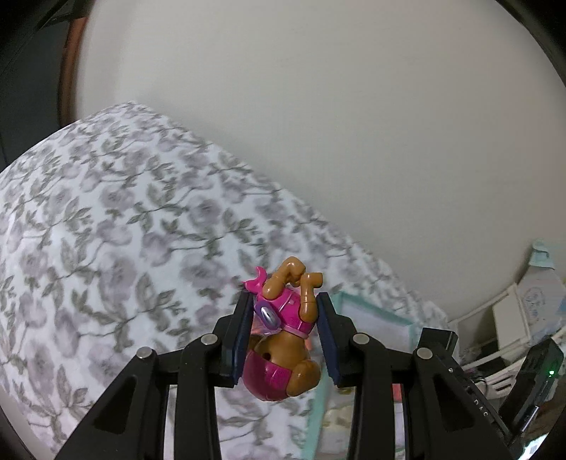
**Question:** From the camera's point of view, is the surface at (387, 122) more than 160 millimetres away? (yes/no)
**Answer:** Yes

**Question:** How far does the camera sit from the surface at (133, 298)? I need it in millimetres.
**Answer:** 231 millimetres

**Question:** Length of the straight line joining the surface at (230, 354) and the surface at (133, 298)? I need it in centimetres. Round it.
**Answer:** 24 centimetres

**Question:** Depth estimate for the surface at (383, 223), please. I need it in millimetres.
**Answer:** 488 millimetres

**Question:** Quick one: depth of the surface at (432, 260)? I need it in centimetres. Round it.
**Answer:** 49 centimetres

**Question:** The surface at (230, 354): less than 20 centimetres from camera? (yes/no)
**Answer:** Yes

